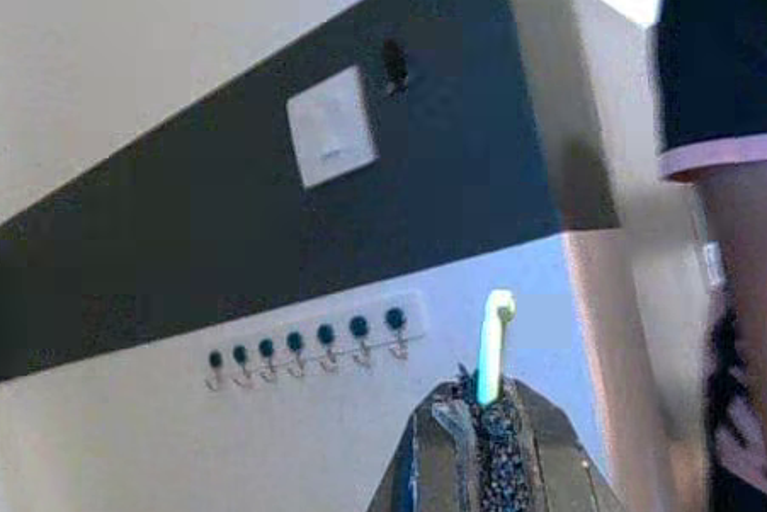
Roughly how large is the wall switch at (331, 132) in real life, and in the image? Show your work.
True size ≈ 7.9 cm
Edges: (320, 82), (341, 175)
Apparent size = sqrt((341 - 320)^2 + (175 - 82)^2) = 95 px
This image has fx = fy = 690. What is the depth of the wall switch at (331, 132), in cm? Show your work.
Distance = focal length * true size / apparent size = 690 * 7.9 / 95 = 57.4 cm
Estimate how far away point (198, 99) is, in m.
0.668
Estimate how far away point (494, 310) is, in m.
0.117
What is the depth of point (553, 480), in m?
0.081
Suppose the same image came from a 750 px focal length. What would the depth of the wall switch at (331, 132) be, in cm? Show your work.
Distance = focal length * true size / apparent size = 750 * 7.9 / 95 = 62.4 cm
